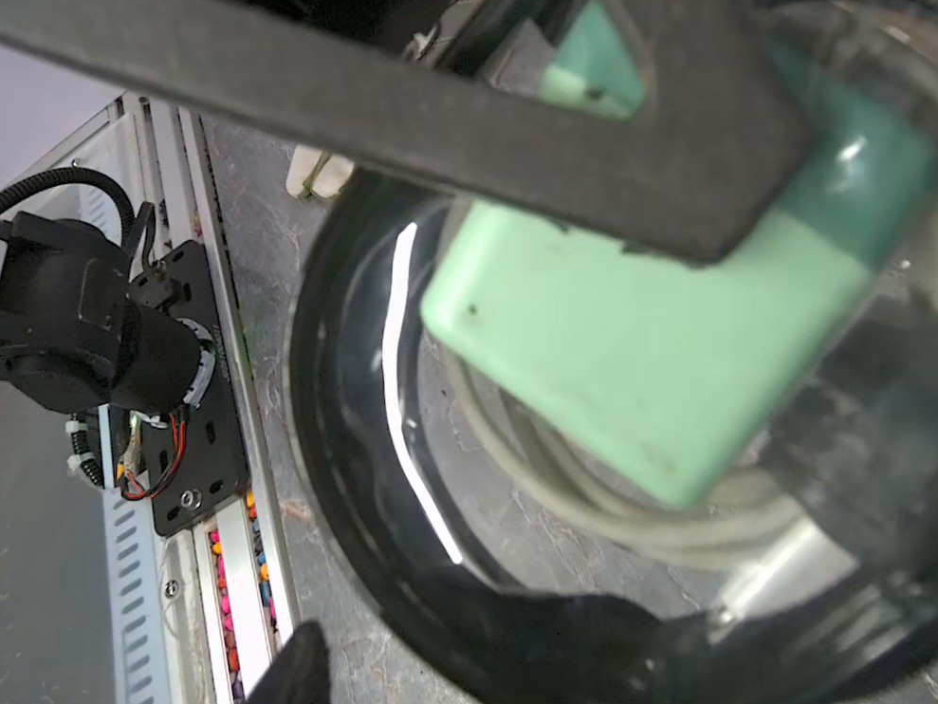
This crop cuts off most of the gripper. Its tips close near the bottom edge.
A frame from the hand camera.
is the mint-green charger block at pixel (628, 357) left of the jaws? no
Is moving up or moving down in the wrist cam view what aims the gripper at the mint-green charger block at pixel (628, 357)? up
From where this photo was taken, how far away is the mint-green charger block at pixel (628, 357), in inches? 2.7 inches
